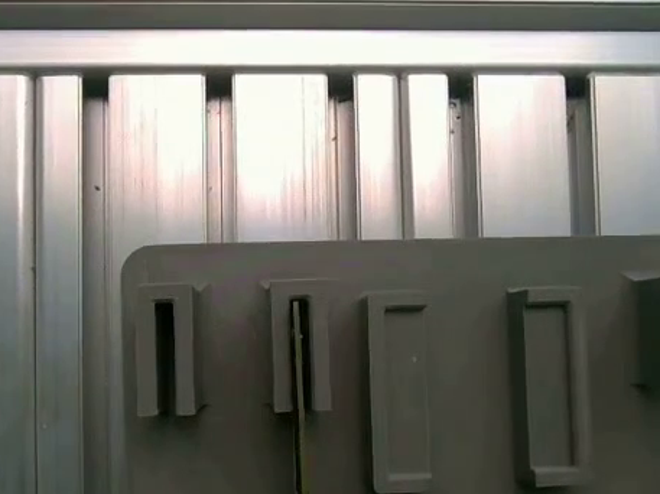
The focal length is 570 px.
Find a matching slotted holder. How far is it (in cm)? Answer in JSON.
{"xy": [165, 351], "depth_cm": 16.2}
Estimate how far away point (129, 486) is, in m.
0.177
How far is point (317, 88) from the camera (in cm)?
18.7
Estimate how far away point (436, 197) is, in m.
0.187
